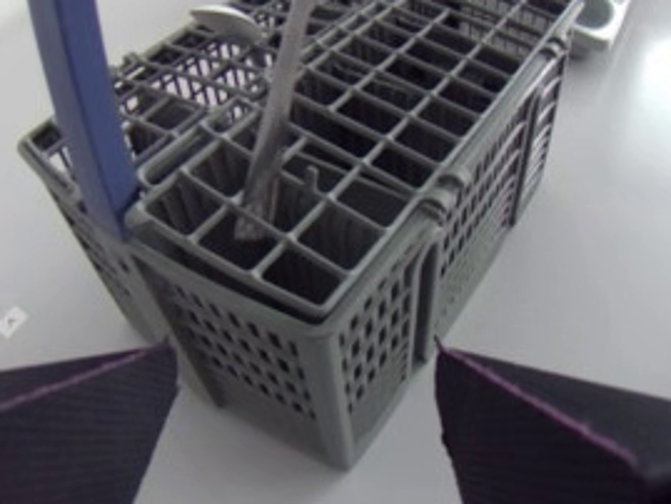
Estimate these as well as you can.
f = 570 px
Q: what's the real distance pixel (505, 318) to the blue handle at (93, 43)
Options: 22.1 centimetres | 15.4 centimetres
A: 22.1 centimetres
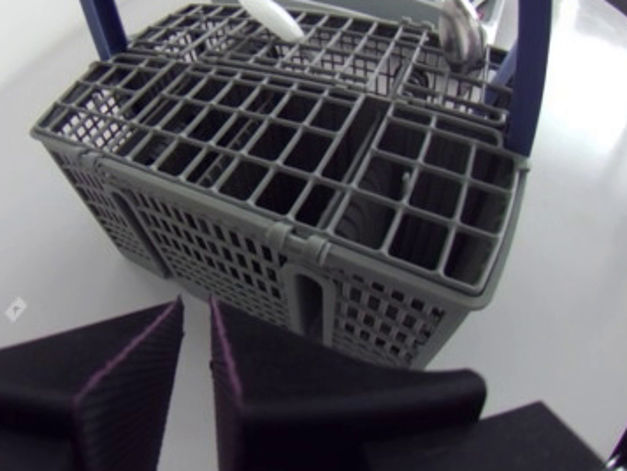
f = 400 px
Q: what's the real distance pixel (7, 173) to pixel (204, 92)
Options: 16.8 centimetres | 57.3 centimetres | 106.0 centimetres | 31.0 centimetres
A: 31.0 centimetres
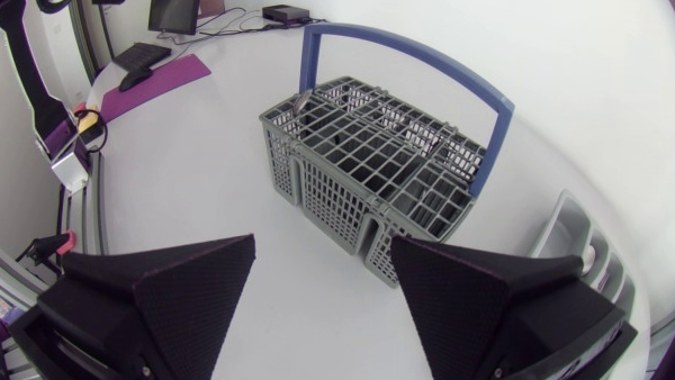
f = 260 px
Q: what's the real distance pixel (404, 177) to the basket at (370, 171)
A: 3.2 centimetres
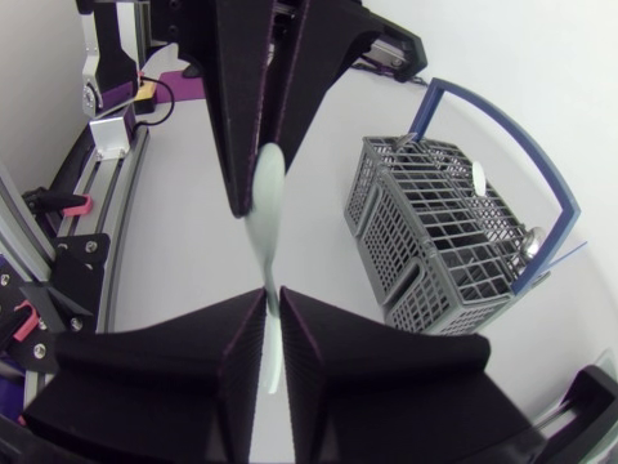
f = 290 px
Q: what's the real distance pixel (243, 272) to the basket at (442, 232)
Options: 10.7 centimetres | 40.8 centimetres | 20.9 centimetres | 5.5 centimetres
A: 20.9 centimetres
